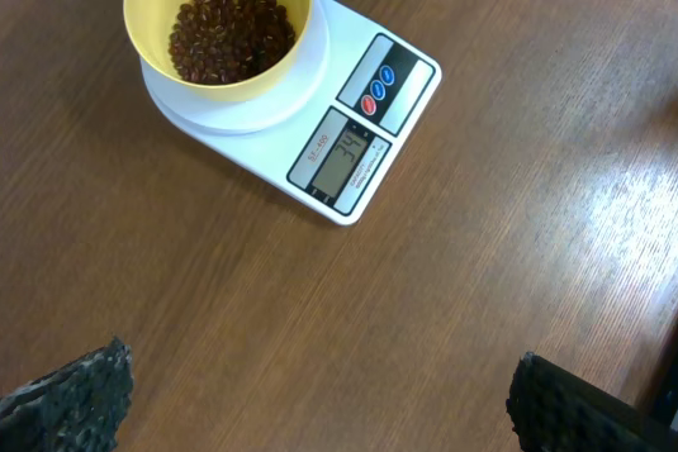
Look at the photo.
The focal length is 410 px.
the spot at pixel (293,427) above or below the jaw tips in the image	below
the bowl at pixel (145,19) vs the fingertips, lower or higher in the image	higher
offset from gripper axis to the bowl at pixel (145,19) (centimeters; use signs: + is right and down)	[-12.1, -7.8]
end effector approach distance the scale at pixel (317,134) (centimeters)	24.0
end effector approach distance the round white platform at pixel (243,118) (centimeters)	23.2
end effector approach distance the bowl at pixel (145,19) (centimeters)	23.3
